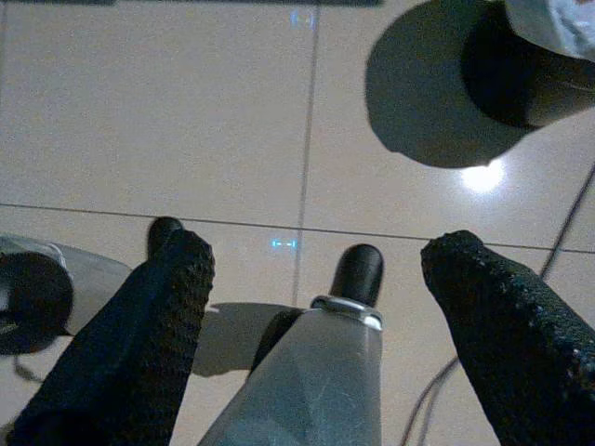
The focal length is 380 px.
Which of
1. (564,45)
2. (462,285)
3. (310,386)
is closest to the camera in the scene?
(462,285)

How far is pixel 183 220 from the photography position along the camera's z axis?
2.168 ft

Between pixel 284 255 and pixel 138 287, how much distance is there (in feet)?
1.87

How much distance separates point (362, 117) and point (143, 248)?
0.45m

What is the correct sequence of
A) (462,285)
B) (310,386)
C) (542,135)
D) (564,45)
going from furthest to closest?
(542,135), (564,45), (310,386), (462,285)

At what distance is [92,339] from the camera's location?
0.205 feet

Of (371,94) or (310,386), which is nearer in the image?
(310,386)

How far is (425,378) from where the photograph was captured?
60.3 centimetres

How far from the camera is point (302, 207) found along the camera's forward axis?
640 millimetres

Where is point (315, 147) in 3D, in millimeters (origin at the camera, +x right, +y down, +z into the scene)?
(37, -122, 640)

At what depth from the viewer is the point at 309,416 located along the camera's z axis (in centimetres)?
14.4

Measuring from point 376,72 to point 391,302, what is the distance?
38.9 centimetres

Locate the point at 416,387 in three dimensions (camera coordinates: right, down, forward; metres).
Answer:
(0.202, 0.279, 0.603)

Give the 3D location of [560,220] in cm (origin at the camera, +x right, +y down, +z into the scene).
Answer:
(43.3, 0.4, 59.5)

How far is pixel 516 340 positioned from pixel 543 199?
65.1cm

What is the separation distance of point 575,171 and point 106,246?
810mm

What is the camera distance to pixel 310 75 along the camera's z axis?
2.116ft

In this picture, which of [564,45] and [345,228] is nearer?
[564,45]

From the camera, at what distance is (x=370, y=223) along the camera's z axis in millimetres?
624

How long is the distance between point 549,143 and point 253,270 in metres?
0.54

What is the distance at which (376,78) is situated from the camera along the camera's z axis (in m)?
0.63

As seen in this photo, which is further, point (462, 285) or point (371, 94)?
point (371, 94)

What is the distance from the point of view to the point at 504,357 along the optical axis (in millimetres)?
69
